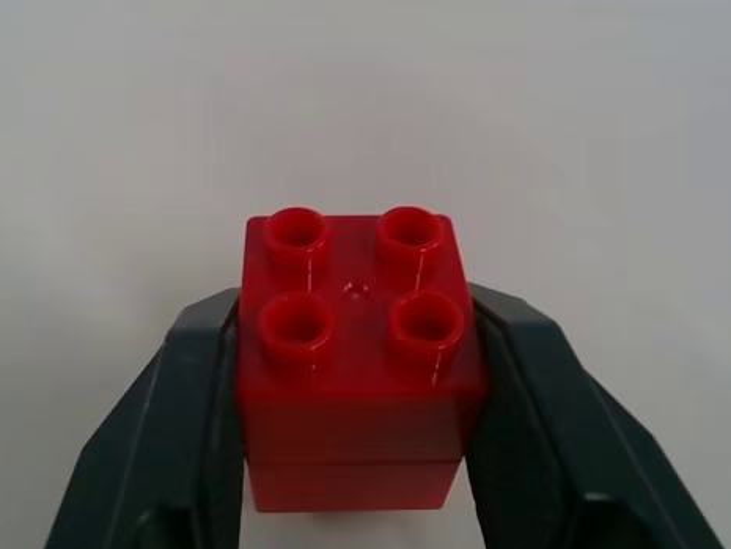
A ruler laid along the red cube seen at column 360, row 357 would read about 4 cm.
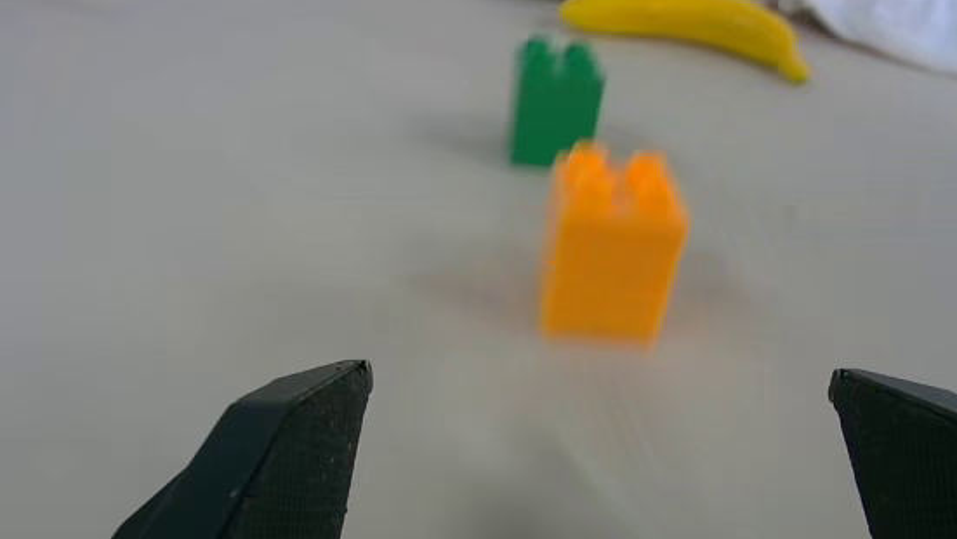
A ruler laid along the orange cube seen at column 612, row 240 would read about 5 cm.
